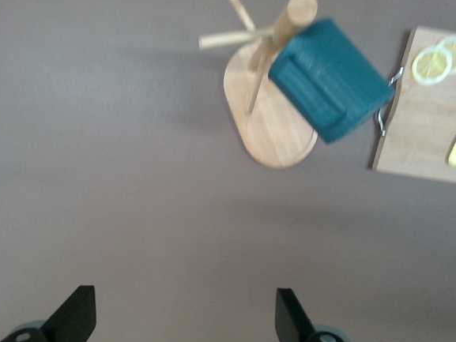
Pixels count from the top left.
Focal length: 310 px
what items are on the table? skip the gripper wooden mug stand, teal mug, wooden board, citrus slices
you need to point at the rack at 271,123 - up or down in your camera picture? Nudge it up.
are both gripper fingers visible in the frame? yes, both at the bottom edge
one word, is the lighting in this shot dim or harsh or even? dim
What's the left-right separation from the fingertips to the rack at 271,123? Answer in cm. Looks like 12.6 cm to the right.
camera to the rack at 271,123 distance pls
Answer in cm. Depth: 54.0 cm.
